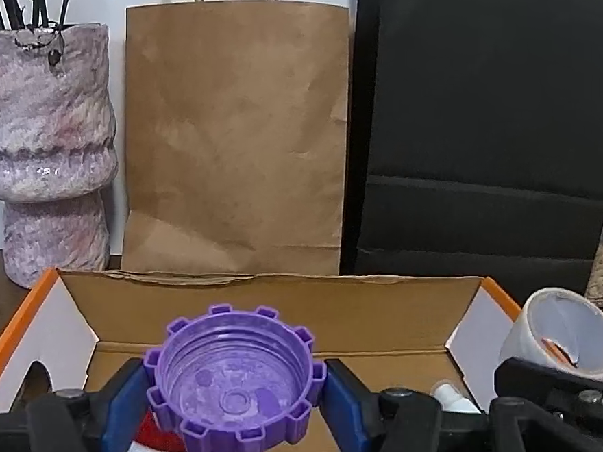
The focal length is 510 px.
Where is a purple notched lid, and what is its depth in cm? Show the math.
Pixel: (235, 391)
Opposite edges: (150, 380), (321, 389)
Span in pixels = sqrt((321 - 150)^2 + (389 - 380)^2) = 171 px
Real span ≈ 4.8 cm
Distance from the camera = focal length * real span / span in pixels = 510 * 4.8 / 171 = 14.3 cm
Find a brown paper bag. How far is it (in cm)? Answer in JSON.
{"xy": [235, 137], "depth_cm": 43.8}
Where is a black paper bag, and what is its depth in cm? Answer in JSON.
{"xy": [493, 116], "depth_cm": 37.9}
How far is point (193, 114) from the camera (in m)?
0.443
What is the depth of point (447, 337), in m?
0.383
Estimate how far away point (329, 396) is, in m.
0.135
